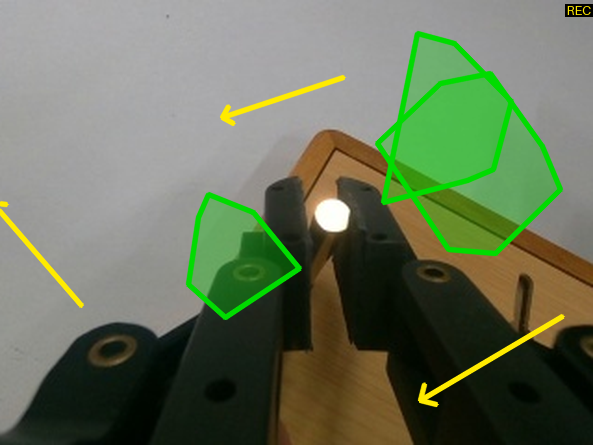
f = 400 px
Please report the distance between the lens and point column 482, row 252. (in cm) About 14.4 cm
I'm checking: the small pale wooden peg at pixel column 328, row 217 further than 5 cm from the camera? Yes
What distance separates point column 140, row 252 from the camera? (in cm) About 12.6 cm
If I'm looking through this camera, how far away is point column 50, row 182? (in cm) About 12.7 cm
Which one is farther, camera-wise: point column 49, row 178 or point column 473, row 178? Point column 473, row 178
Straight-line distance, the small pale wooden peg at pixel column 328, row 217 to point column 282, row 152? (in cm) About 7.1 cm
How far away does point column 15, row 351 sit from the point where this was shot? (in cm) About 10.4 cm
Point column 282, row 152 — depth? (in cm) About 16.2 cm
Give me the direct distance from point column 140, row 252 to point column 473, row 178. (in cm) About 15.1 cm
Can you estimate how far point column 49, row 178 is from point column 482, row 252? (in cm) About 14.9 cm
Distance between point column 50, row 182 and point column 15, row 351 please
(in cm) About 5.2 cm
